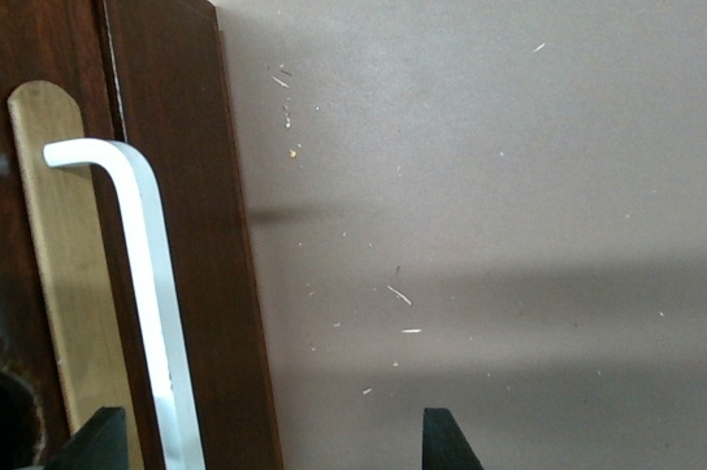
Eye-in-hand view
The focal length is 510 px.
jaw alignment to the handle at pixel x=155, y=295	left by 1 inch, up by 2 inches
